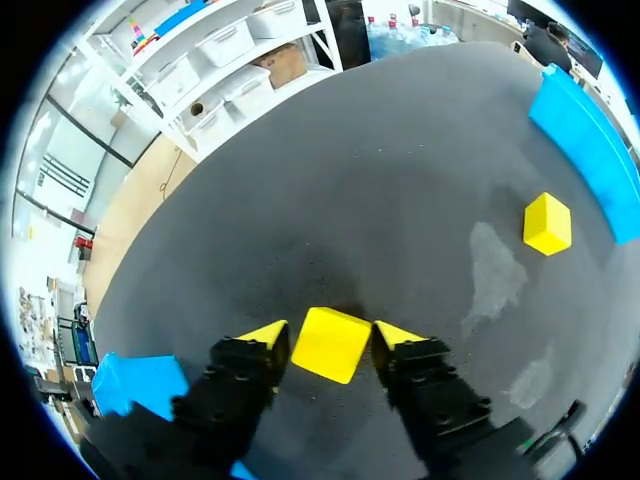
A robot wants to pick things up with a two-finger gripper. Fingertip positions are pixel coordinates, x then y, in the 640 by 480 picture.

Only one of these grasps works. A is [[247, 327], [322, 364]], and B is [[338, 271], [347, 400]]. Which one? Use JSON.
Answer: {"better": "B", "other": "finger_hits_object"}

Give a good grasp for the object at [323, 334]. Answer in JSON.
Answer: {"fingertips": [[294, 323], [382, 354]]}

